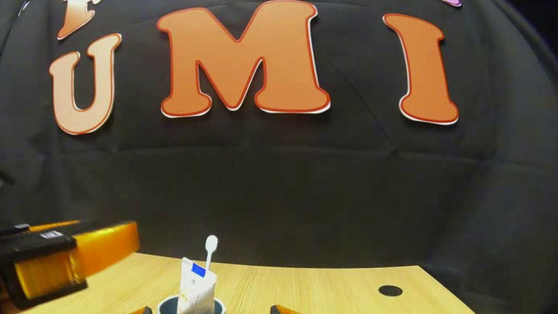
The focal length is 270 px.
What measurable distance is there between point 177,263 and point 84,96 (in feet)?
1.766

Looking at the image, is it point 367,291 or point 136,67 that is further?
point 136,67

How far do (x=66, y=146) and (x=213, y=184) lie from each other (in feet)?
1.473

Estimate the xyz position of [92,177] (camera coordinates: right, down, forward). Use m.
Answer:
(-0.475, 0.044, 0.541)

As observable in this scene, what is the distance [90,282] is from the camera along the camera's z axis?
337mm

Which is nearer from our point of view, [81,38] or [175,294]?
[175,294]

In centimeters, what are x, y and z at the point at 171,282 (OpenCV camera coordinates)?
(-19.1, 26.1, 39.5)

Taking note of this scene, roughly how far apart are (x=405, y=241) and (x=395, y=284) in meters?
0.127

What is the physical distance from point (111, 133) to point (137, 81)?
0.160 meters

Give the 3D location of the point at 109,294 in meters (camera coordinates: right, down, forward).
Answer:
(-0.276, 0.259, 0.308)

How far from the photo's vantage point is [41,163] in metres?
0.517

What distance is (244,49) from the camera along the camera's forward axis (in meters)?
0.483

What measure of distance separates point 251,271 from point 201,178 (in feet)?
0.806

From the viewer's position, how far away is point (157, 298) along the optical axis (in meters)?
0.327

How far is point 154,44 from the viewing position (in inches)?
19.30

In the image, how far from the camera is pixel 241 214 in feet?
1.731

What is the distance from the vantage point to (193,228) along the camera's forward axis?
21.16 inches

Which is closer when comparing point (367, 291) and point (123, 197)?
point (367, 291)

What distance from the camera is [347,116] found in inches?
19.37

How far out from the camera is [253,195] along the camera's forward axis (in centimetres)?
52.2

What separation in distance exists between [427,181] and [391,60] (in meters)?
0.286
